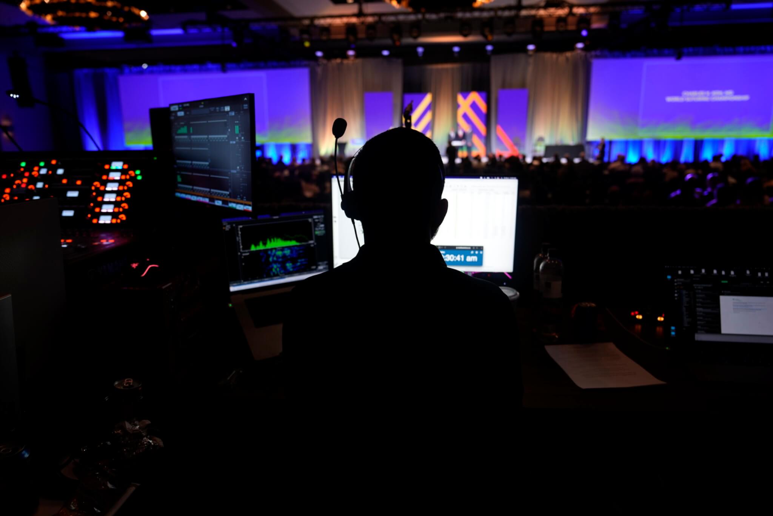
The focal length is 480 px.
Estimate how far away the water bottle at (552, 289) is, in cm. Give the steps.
Edge pixels: (551, 248), (551, 341)
Actual span ≈ 32.1 cm
Span in pixels = 341 - 248 = 93 px
Depth = focal length × actual span / span in pixels = 480 × 32.1 / 93 = 165.7 cm
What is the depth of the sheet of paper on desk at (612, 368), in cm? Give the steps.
Edge pixels: (545, 346), (664, 383)
Actual span ≈ 36.0 cm
Span in pixels = √((664 - 545)² + (383 - 346)²) = 125 px
Depth = focal length × actual span / span in pixels = 480 × 36.0 / 125 = 138.2 cm
